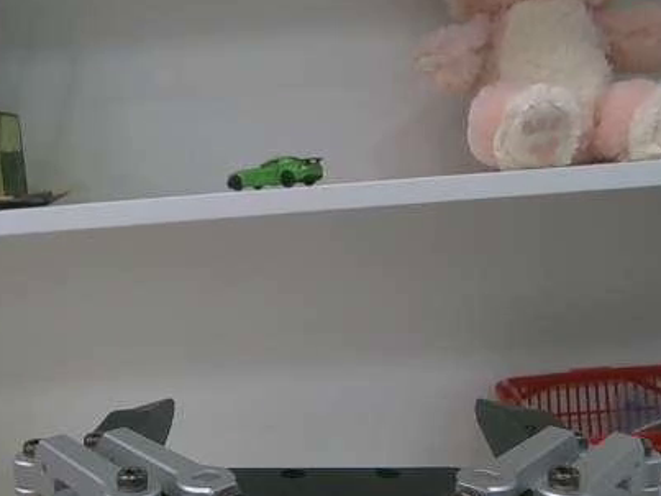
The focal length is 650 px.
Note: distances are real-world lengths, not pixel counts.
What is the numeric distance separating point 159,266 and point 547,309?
0.43 metres

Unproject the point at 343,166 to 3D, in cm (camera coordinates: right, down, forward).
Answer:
(1.3, -8.7, 70.5)

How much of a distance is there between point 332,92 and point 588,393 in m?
0.44

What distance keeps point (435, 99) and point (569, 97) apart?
0.755 ft

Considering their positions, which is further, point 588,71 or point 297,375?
point 297,375

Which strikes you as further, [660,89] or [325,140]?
[325,140]

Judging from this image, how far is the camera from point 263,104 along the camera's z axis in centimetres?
69.4

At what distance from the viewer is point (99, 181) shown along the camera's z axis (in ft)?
2.28

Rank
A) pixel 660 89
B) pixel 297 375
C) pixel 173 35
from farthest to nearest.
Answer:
1. pixel 297 375
2. pixel 173 35
3. pixel 660 89

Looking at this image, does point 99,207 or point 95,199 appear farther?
point 95,199

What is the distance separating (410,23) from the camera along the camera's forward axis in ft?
2.27

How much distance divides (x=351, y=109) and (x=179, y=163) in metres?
0.19

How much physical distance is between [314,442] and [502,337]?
0.24m

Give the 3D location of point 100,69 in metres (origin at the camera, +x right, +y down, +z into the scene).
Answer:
(-0.246, -0.191, 0.683)

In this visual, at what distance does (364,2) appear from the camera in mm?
688

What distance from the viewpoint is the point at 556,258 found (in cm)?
72.8

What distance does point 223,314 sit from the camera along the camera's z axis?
717 millimetres

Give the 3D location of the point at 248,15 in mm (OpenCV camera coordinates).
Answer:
(-87, -245, 684)

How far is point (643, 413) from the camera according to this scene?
2.399 ft

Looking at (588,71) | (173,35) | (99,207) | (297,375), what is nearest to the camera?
(99,207)

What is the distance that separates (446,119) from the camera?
2.313 ft

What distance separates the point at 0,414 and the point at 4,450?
0.04 metres

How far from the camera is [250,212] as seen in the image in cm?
47.1
